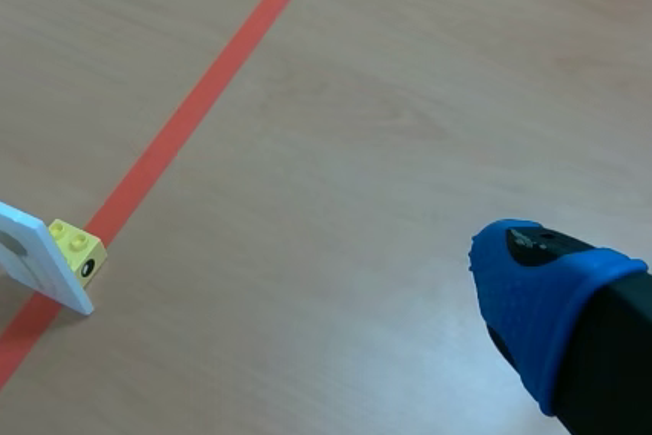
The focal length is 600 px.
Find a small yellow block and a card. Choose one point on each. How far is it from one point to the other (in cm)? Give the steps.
Small yellow block: pixel (83, 251), depth ≈ 34.0 cm
Card: pixel (19, 238), depth ≈ 28.5 cm
Offset across the image ≈ 1.5 cm
Depth offset = 34.0 - 28.5 = 5.5 cm
Distance = √(offset across the image² + depth offset²) = √(1.5² + 5.5²) = 5.7 cm
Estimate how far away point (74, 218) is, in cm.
37.3
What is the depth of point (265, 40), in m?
0.456
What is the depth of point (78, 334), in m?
0.335
